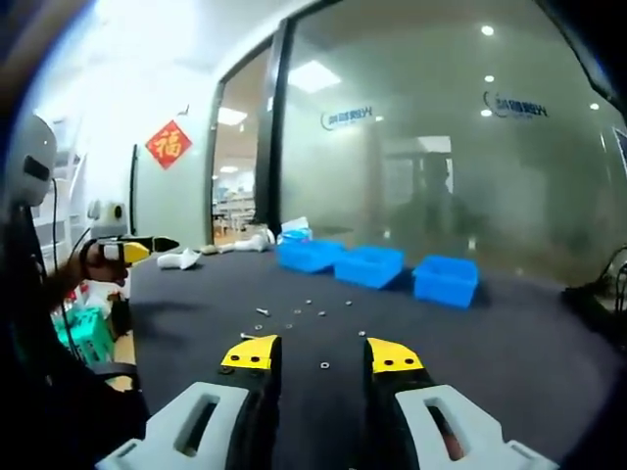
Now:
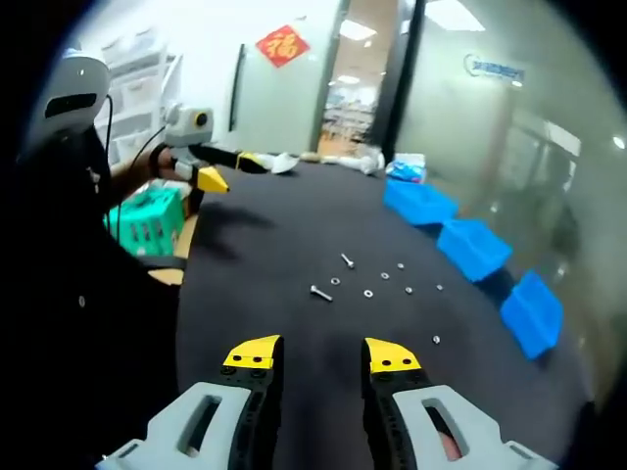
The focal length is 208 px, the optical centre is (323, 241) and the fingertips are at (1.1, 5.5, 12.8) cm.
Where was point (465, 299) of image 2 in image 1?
[376, 301]
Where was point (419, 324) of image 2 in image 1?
[343, 331]
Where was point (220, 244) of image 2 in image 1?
[158, 330]
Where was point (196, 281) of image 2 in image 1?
[150, 366]
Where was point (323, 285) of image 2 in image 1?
[249, 332]
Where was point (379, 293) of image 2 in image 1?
[297, 323]
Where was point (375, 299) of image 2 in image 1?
[296, 328]
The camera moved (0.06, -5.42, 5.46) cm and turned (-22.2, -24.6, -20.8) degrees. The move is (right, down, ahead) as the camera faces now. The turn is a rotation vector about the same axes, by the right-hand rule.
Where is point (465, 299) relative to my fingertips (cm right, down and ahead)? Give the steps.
Match in image 1: (376, 301)
Lens distortion: too large to triangulate
Depth ≈ 24.7 cm
Right of the camera ≈ 21.0 cm
Down from the camera ≈ 8.5 cm
From the fingertips = (right, down, depth) - fingertips = (21.0, 8.5, 24.7) - (1.1, 5.5, 12.8) = (19.9, 3.0, 11.9) cm
If I closed now, would that point be between the fingertips? no
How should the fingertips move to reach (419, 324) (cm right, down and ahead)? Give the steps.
Match in image 1: (343, 331)
Lens distortion: too large to triangulate
Depth ≈ 20.4 cm
Right of the camera ≈ 10.8 cm
Down from the camera ≈ 9.4 cm
From the fingertips = (right, down, depth) - fingertips = (10.8, 9.4, 20.4) - (1.1, 5.5, 12.8) = (9.7, 3.9, 7.6) cm
If I closed now, would that point be between the fingertips? no
